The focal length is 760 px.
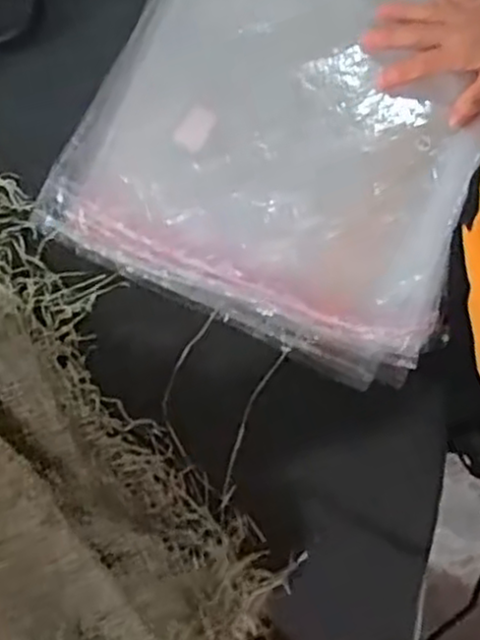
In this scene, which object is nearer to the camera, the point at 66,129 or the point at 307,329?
the point at 307,329

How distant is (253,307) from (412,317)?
0.120m

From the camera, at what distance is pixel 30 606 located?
21.02 inches

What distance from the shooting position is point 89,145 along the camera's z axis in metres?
0.597

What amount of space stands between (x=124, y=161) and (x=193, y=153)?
0.054 m

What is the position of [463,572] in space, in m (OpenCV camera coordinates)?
(0.371, 0.415, 1.301)

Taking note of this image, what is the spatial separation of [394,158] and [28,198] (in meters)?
0.307

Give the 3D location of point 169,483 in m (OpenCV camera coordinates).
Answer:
(-0.053, 0.122, 0.591)

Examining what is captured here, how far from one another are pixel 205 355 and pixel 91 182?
0.535ft

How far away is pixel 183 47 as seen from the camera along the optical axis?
599 millimetres

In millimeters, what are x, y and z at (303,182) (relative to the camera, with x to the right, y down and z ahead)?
(51, -110, 596)

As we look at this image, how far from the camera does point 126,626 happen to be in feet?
1.707

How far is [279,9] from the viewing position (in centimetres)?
60.9

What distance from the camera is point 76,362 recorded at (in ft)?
1.996

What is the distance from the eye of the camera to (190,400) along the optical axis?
0.607m

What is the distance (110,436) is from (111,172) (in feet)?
0.667

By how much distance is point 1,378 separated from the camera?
60.0cm

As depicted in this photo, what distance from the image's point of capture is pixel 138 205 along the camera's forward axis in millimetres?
586

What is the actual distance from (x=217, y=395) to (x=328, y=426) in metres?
0.089
